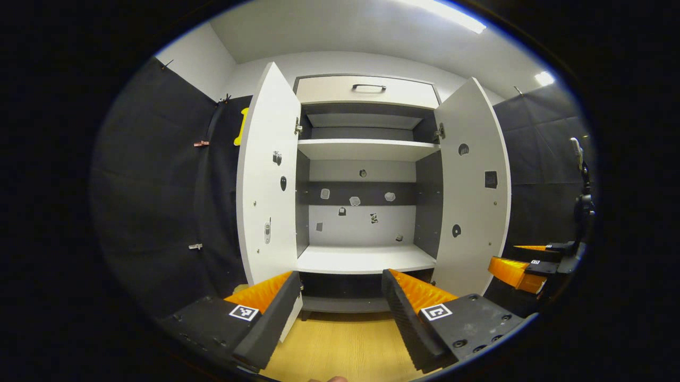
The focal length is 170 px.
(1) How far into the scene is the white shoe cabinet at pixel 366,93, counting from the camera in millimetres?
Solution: 460 mm
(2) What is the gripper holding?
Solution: The gripper isn't holding anything.
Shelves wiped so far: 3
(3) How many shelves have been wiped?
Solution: 3 shelves
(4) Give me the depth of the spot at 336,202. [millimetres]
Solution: 624 mm
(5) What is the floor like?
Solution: Light wood-look flooring
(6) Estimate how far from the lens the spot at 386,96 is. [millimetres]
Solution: 458 mm
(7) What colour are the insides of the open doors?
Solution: The insides of the open doors are white.
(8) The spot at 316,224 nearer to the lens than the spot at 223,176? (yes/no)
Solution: Yes
